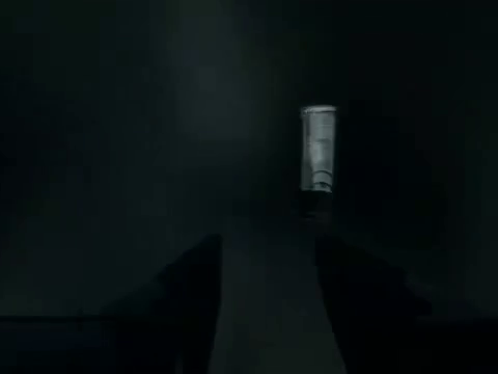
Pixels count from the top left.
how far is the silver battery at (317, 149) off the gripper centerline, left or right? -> 0.8in right
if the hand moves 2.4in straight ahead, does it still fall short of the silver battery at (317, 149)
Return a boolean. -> False
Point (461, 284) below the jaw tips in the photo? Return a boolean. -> True
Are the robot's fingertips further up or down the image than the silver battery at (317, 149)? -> Down
